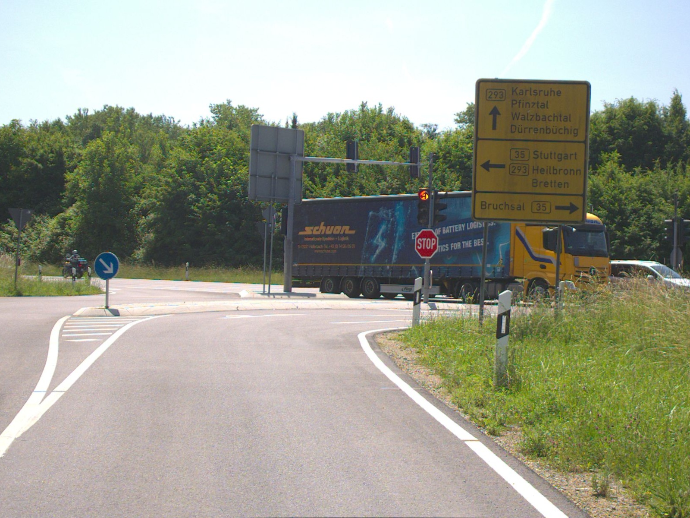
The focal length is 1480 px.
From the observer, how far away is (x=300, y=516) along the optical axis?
800 cm

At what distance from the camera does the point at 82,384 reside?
14.9 m

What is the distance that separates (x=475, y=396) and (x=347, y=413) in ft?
6.79

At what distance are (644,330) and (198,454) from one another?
10972 millimetres

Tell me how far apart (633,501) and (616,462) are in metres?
1.14

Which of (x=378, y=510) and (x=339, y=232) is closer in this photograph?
(x=378, y=510)

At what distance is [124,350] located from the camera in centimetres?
1953

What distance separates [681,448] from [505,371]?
507 centimetres

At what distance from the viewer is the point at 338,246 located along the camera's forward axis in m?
60.9

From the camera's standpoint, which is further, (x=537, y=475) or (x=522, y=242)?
(x=522, y=242)

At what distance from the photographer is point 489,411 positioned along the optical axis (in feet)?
43.2

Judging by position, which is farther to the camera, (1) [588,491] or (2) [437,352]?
(2) [437,352]

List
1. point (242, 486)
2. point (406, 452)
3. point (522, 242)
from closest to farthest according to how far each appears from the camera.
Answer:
1. point (242, 486)
2. point (406, 452)
3. point (522, 242)

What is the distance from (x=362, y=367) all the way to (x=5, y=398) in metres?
5.28

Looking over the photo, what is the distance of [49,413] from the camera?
12.4 m

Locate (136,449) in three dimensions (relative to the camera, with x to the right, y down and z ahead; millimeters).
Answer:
(-1479, 1338, 10486)

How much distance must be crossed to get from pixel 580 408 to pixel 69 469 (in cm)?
465

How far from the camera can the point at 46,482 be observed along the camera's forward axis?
8.96 m

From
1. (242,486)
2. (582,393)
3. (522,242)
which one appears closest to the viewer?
(242,486)

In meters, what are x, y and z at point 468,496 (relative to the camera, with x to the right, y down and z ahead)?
(0.73, 1.39, 8.73)

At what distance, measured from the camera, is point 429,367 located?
18.6m

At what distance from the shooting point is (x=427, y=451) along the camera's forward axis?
10.5m

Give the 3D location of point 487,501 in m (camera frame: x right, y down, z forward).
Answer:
(0.83, 1.39, 8.54)
